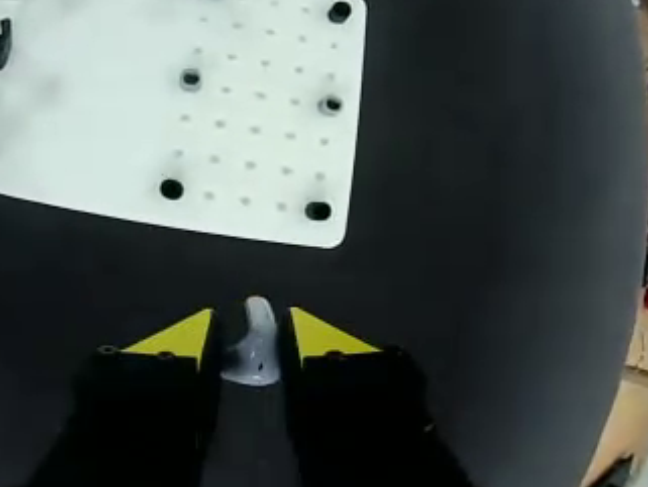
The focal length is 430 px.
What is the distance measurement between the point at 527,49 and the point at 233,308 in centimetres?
29.5

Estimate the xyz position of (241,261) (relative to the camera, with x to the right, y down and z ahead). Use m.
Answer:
(-0.046, 0.011, 0.237)

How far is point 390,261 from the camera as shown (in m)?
0.265

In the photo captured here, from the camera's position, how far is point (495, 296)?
297mm

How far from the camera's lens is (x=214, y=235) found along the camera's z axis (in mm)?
230

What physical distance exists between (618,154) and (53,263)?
47.2 cm

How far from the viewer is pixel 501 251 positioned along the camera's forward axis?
0.295 metres

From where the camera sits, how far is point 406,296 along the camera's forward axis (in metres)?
0.272

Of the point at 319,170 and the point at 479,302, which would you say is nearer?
the point at 319,170

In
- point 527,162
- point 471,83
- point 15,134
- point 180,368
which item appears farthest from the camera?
point 527,162

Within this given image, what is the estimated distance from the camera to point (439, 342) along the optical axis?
0.931ft

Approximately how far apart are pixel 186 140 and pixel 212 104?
0.98 inches

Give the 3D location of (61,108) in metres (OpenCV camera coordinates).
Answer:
(-0.141, -0.069, 0.191)

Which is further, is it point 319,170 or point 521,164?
point 521,164

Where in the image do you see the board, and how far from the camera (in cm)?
(130, 102), 20.3 cm

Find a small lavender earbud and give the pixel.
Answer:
[249, 348]

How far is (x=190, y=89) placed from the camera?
0.209 metres

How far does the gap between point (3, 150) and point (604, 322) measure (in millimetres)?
502

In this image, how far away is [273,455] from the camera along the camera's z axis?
25.5 cm
